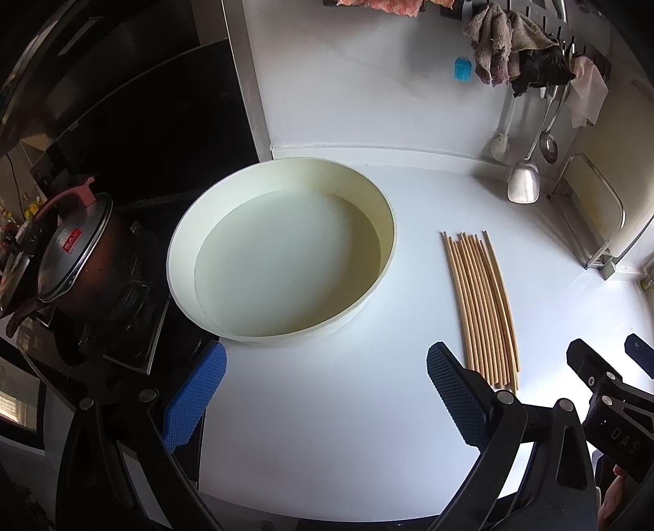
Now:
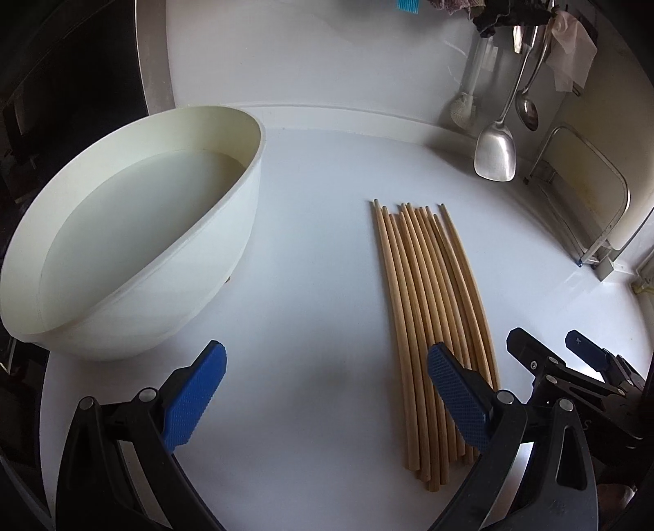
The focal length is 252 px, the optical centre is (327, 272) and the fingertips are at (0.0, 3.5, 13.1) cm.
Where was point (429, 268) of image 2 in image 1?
[479, 285]
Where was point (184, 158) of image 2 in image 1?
[304, 196]
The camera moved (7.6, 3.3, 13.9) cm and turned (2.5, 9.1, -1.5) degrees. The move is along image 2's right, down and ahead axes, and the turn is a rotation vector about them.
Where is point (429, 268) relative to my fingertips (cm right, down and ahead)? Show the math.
In image 1: (479, 285)
Lens distortion: too large to triangulate
Depth ~ 20.4 cm
Right of the camera ~ 8.8 cm
Down from the camera ~ -0.4 cm
From the fingertips = (right, down, depth) - fingertips = (8.8, -0.4, 20.4) - (0.0, 3.5, 13.1) = (8.8, -3.9, 7.3) cm
Is that point where the fingertips would close? no
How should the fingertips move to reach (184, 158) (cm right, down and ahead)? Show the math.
In image 1: (304, 196)
Lens distortion: too large to triangulate
Depth ~ 23.9 cm
Right of the camera ~ -16.8 cm
Down from the camera ~ -13.4 cm
From the fingertips = (right, down, depth) - fingertips = (-16.8, -13.4, 23.9) - (0.0, 3.5, 13.1) = (-16.8, -16.9, 10.8) cm
Is that point where the fingertips would close? no
